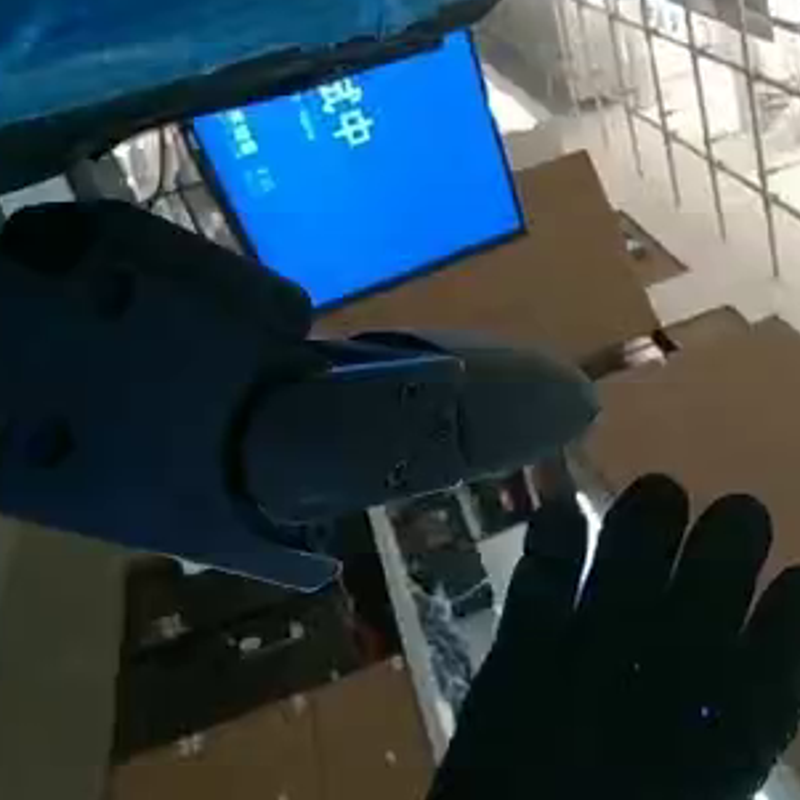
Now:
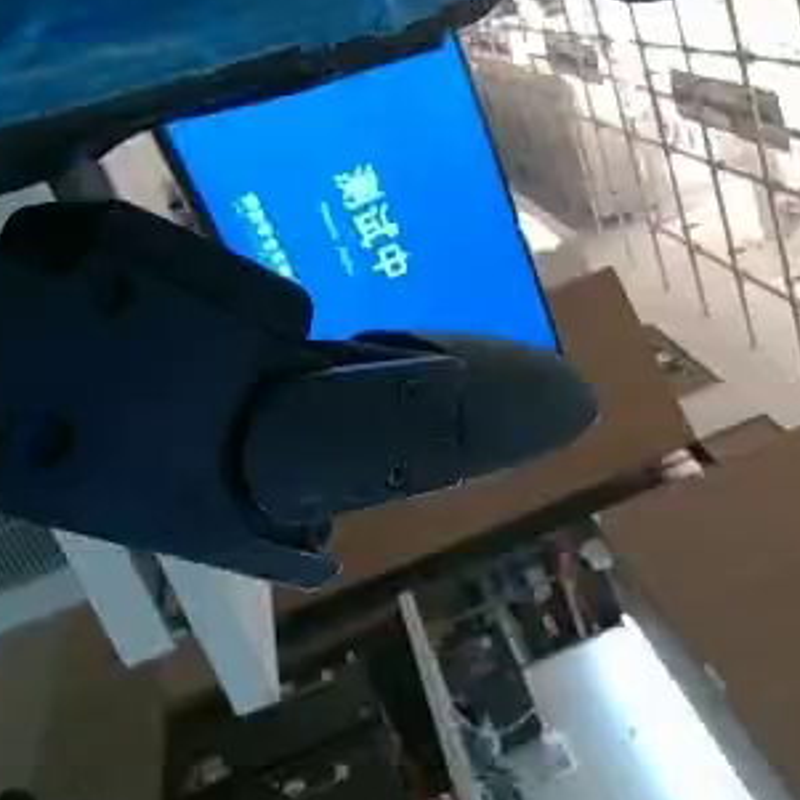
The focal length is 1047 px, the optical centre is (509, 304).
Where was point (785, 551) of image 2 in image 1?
[739, 439]
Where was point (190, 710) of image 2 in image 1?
[147, 569]
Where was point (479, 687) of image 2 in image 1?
[434, 557]
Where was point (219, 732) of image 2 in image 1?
[175, 591]
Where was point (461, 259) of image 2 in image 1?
[426, 129]
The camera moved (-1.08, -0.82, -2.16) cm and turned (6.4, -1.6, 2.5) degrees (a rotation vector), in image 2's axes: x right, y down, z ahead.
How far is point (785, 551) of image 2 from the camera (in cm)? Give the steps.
Same point in image 1: (739, 439)
Lens distortion: small
Corrected for the turn = (739, 439) rotated by (-6.4, 1.6, -2.5) degrees = (783, 550)
Parallax in x = 783 - 785 = -2 px, too small to triangulate
Depth by eye: about 300.8 cm
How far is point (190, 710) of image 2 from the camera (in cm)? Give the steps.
Same point in image 1: (147, 569)
Lens distortion: small
Corrected for the turn = (147, 569) rotated by (-6.4, 1.6, -2.5) degrees = (182, 710)
Parallax in x = 182 - 190 = -8 px, too small to triangulate
Depth by eye: about 310.5 cm
